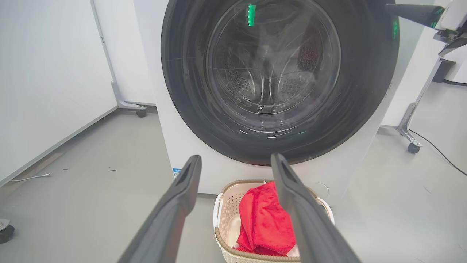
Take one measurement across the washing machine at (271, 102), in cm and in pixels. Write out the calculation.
True size ≈ 58.9 cm
Edges: (156, 102), (389, 102)
Size in pixels = 389 - 156 = 233 px
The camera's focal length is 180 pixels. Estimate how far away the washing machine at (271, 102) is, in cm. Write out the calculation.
Distance = focal length · true size / size in pixels = 180 · 58.9 / 233 = 45.5 cm
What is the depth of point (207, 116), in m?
0.483
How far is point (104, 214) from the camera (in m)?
0.506
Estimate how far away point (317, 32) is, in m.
0.373
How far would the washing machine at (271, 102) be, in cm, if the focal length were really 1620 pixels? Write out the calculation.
Distance = focal length · true size / size in pixels = 1620 · 58.9 / 233 = 409.5 cm
